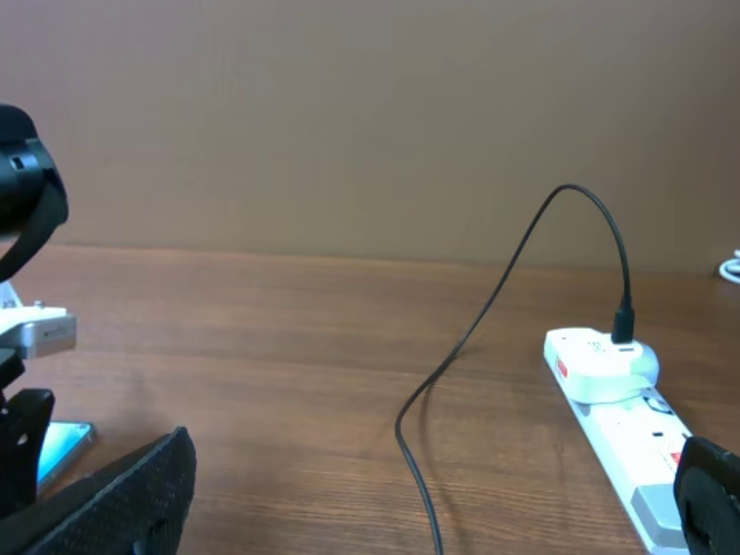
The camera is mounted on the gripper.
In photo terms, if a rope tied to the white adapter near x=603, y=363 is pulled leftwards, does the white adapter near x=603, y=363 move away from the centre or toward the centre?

toward the centre

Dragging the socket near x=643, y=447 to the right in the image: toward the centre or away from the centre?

away from the centre

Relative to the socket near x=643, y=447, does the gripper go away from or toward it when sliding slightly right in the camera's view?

toward

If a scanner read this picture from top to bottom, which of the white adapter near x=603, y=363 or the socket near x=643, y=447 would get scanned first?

the white adapter

